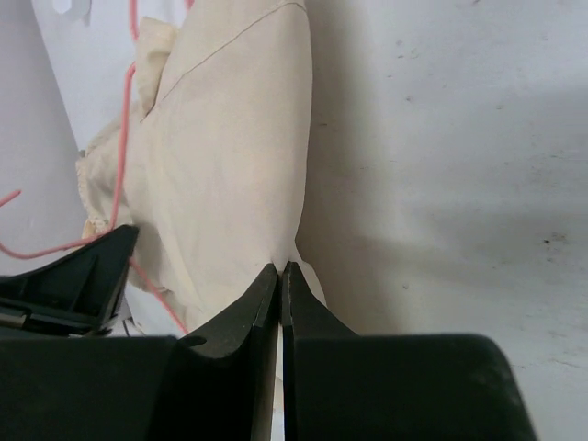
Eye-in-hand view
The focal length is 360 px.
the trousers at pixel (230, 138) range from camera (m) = 0.178
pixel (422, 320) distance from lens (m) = 0.182
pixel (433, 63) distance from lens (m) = 0.139
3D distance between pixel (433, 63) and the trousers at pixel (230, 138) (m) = 0.096
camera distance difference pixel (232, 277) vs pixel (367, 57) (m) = 0.041
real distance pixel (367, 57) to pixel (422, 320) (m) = 0.128
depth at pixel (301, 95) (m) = 0.158
